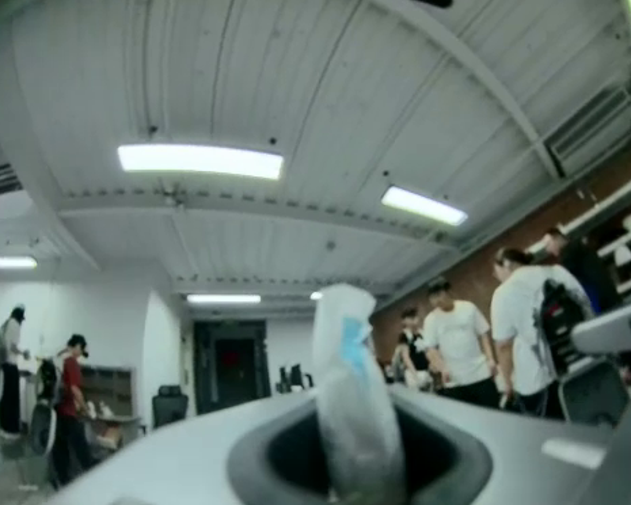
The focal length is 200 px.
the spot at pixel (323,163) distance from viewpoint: 1955 mm
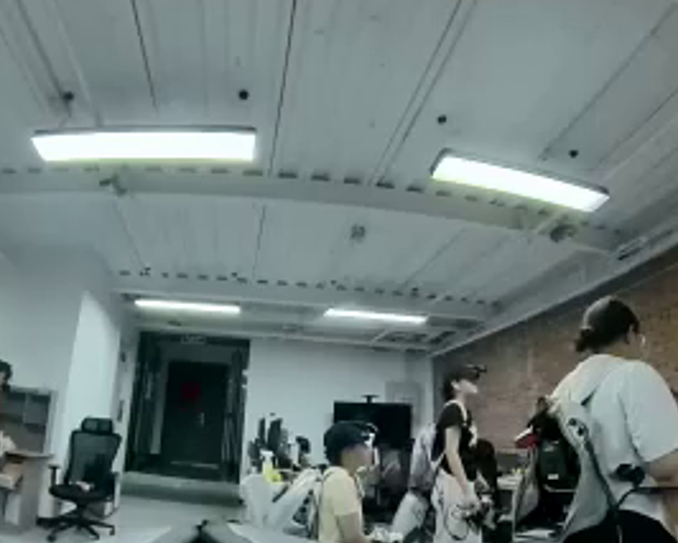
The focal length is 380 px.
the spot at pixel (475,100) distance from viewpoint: 2233 mm
